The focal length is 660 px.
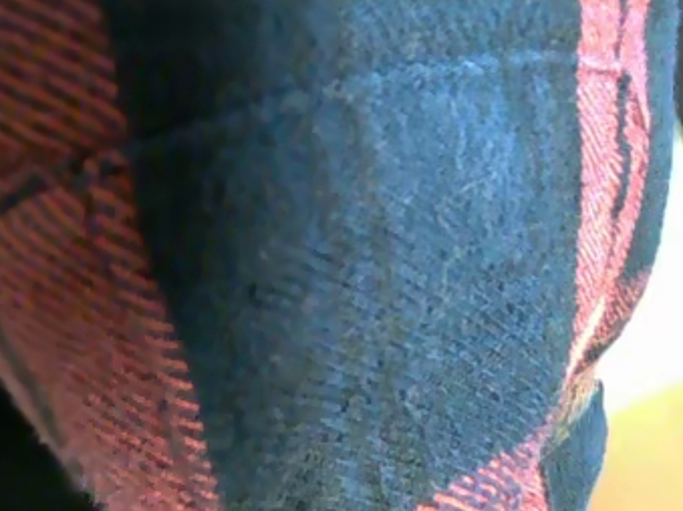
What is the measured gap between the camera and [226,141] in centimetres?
4.7

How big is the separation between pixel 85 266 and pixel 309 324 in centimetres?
1.7

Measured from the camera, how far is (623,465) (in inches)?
36.88

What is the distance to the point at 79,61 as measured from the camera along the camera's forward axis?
4.7 cm

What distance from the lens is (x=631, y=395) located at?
3.140 feet

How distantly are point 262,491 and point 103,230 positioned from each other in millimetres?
24

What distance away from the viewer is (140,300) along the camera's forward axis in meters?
0.05

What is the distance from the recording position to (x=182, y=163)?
4.7 centimetres

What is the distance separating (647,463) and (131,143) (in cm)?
102.6

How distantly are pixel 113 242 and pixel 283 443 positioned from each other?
21 millimetres

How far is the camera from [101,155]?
0.05 metres

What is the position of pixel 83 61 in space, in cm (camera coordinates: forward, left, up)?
(4.7, 1.8, 1.4)

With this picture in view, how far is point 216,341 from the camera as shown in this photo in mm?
50

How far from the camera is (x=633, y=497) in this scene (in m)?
0.91

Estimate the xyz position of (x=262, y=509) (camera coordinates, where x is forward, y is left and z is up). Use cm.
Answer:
(5.3, 0.6, -2.1)

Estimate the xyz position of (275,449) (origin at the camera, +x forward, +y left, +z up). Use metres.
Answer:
(0.052, 0.005, -0.016)

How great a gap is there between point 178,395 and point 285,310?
1.1 cm
